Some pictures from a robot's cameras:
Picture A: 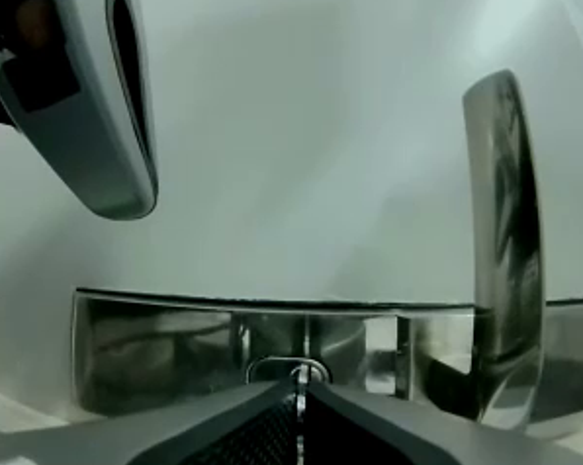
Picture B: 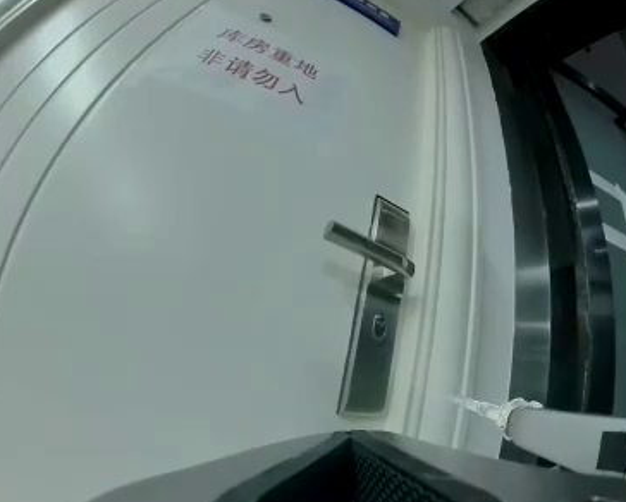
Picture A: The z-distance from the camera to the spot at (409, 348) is 13 cm.
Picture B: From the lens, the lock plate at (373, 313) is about 34 cm away.
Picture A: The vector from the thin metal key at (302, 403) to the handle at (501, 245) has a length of 9 cm.
